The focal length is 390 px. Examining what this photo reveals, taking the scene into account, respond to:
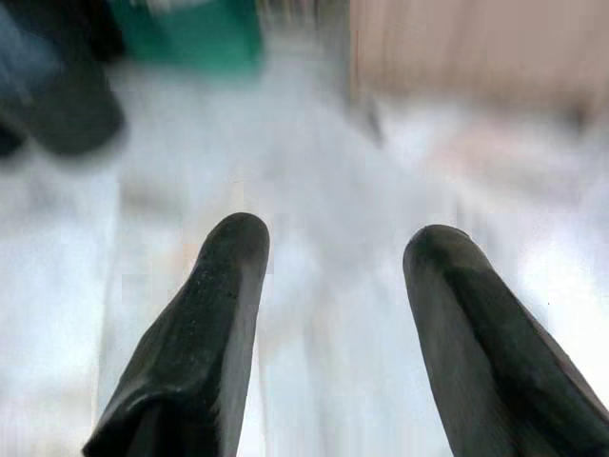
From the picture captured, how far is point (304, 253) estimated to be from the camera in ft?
2.823

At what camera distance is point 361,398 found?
0.711 metres

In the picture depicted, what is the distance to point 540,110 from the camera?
3.022 feet

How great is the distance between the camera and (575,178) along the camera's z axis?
902mm

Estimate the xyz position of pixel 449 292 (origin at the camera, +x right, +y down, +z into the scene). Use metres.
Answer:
(0.027, 0.012, 0.074)

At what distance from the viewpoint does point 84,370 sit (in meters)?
0.781

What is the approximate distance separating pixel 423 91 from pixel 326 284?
54.2 cm

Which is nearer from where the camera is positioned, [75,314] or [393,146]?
[75,314]

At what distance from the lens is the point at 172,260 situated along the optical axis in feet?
2.863

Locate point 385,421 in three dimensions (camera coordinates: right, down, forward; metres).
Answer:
(0.142, 0.341, 0.690)

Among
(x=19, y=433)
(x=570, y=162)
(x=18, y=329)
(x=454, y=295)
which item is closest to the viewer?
(x=454, y=295)

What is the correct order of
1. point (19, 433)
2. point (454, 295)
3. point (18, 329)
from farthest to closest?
point (18, 329), point (19, 433), point (454, 295)

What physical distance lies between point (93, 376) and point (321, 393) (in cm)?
45.8

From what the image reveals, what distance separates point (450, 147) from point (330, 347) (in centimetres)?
58.2

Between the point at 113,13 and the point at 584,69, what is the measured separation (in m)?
1.128

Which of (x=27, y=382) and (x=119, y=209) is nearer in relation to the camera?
(x=27, y=382)

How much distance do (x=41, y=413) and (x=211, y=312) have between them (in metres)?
0.916

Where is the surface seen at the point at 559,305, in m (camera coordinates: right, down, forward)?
(0.509, 0.150, 0.772)

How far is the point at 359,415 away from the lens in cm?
69.7

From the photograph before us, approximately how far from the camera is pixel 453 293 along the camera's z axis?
72mm

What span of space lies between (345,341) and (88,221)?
67.8 cm

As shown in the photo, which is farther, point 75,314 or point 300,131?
point 300,131

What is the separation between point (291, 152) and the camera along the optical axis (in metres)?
0.996
